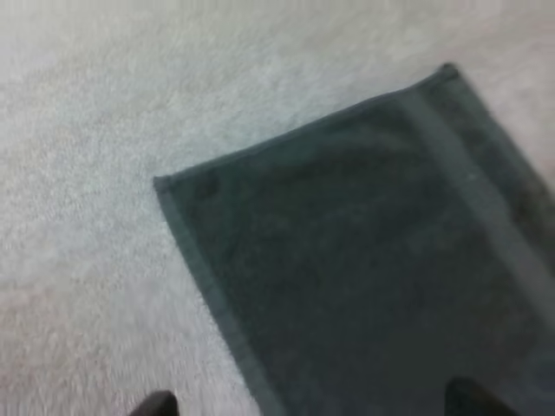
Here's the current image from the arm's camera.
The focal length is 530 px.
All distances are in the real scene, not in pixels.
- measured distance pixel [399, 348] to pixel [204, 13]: 24.7 cm.
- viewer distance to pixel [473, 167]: 35.4 cm.
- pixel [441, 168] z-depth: 34.8 cm.
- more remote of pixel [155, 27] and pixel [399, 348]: Pixel [155, 27].
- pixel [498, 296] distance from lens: 32.0 cm.
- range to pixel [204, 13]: 35.4 cm.
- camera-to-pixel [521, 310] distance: 32.0 cm.
